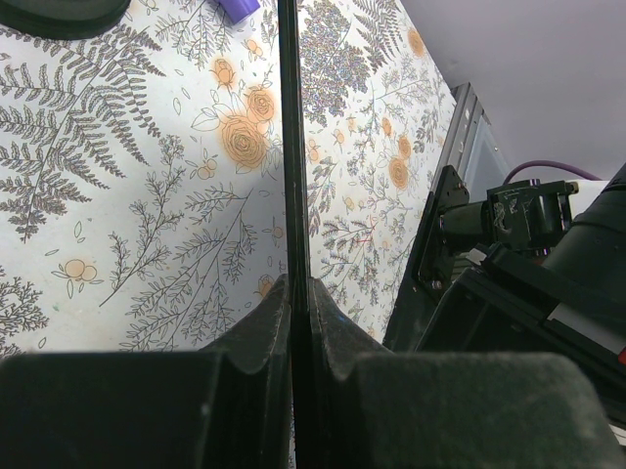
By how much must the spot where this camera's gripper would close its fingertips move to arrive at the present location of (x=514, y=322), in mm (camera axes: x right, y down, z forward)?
(102, 23, 33)

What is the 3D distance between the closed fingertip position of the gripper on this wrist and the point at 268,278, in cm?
15.5

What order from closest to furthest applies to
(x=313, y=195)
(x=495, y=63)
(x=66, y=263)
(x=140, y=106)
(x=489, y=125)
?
(x=66, y=263)
(x=140, y=106)
(x=313, y=195)
(x=495, y=63)
(x=489, y=125)

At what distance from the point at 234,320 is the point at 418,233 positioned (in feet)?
0.91

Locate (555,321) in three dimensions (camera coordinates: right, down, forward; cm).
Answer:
(10.9, 3.7, 16.6)

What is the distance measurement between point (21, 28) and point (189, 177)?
11.9 cm

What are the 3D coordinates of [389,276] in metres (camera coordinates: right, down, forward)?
(0.091, 0.041, 0.413)

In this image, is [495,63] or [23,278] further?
[495,63]

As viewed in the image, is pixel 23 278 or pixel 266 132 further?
pixel 266 132

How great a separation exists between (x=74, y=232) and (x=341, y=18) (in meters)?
0.35

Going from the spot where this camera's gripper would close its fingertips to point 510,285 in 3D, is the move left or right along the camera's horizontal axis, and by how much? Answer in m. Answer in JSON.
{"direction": "right", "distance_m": 0.102}

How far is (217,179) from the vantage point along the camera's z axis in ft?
0.92

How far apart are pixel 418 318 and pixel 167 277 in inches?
11.86

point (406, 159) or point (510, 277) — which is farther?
point (406, 159)

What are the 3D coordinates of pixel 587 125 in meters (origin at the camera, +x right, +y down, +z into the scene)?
(0.461, -0.184, 0.619)

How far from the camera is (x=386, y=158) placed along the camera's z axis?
44.1 cm

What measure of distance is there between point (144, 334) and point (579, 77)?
26.57 inches

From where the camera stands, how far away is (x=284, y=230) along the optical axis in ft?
1.04

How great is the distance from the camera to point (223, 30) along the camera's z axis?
302 mm

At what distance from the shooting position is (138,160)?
24.3 cm

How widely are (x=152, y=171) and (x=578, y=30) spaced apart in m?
0.59

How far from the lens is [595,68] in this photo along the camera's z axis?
54.7 centimetres

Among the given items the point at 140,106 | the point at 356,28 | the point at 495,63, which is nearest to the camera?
the point at 140,106

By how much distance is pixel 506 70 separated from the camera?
59.4 cm

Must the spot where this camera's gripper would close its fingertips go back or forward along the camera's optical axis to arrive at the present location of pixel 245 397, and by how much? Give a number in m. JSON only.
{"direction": "back", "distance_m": 0.103}

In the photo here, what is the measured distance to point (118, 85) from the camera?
0.24 m

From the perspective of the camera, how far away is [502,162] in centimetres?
70.9
